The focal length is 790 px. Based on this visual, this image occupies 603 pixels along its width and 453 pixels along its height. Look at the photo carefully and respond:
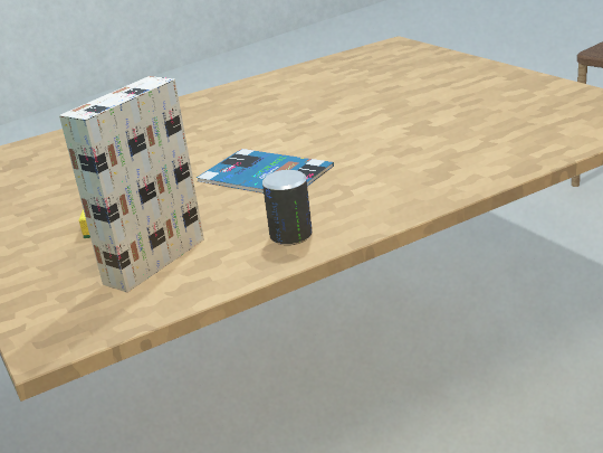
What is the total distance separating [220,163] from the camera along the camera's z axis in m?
1.663

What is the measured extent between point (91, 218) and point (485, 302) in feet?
4.258

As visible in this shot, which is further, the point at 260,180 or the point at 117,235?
the point at 260,180

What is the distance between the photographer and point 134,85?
1.240 m

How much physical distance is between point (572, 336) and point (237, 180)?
995mm

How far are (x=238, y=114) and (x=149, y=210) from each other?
2.473 ft

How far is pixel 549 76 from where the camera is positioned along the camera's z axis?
196.3 cm

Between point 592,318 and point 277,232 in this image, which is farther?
point 592,318

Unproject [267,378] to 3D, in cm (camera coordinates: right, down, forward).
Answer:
(-8.6, 38.2, 198.5)

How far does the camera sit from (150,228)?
49.79 inches

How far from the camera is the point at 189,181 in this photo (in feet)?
4.337

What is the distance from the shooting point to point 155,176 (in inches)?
49.34

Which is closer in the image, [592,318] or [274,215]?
[274,215]

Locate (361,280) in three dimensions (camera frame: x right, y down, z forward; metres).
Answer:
(0.178, 0.160, 2.356)

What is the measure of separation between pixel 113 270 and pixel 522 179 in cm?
75.4

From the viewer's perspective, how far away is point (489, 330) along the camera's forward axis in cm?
207.1

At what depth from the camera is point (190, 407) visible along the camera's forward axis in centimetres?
191.4
